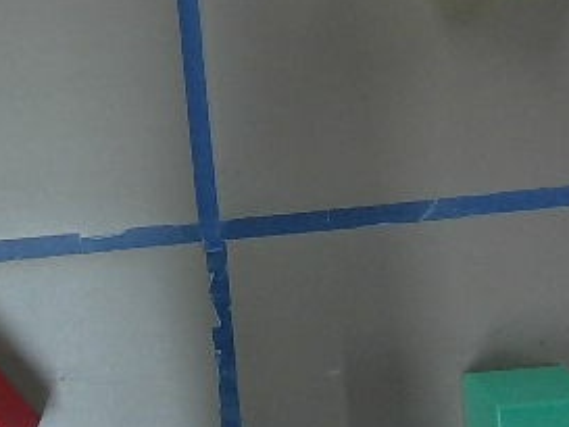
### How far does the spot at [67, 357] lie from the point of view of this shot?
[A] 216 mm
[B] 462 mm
B

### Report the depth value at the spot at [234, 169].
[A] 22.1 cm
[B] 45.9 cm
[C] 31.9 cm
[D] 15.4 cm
B

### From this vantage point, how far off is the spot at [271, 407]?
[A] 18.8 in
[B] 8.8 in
A

